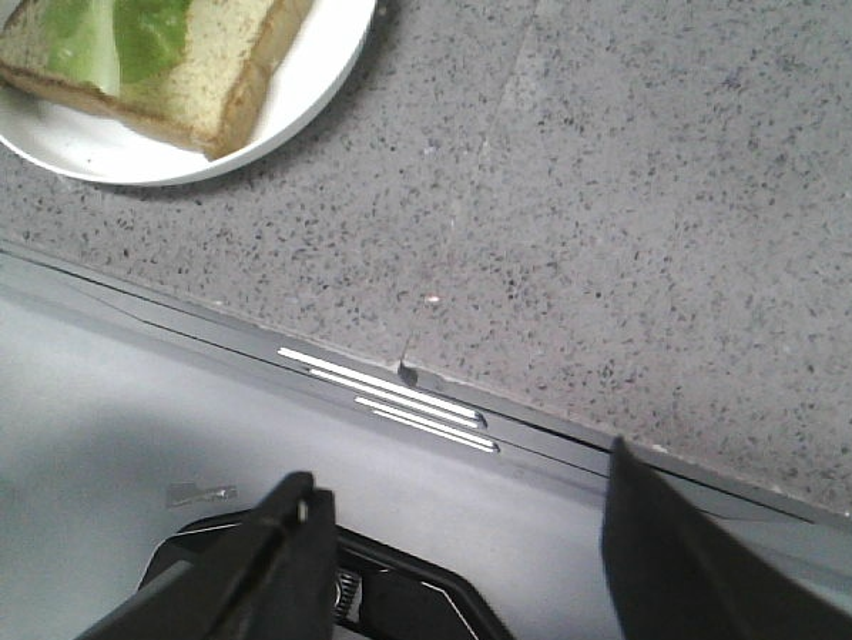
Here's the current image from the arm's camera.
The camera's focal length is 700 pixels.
**With the picture turned half a revolution, where would the gripper lie relative to the lettuce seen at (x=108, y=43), right or left?**
left

**Assuming grippers parked at each side edge of the image and the closer one picks things up, will the right gripper pick up the lettuce?**
no

